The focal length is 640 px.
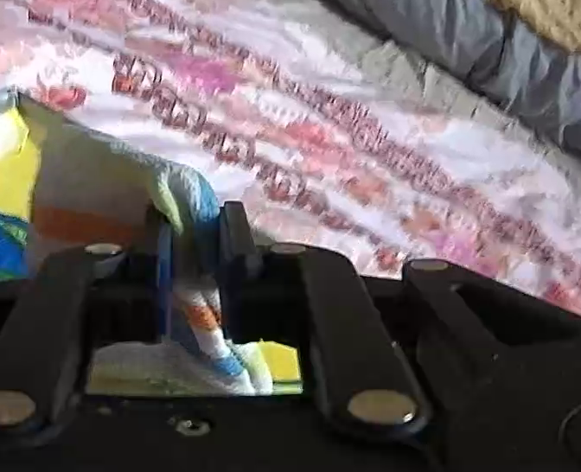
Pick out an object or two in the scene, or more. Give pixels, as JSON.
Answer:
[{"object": "striped cloth", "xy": [185, 204]}]

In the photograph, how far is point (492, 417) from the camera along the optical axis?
0.214 ft

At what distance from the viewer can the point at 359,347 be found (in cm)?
7.6

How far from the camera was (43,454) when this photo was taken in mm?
59

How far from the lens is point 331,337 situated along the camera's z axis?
0.257ft

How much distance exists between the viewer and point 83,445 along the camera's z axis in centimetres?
6.1

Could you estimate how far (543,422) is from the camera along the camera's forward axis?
6.4 centimetres

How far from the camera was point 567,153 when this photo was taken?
3.127 ft
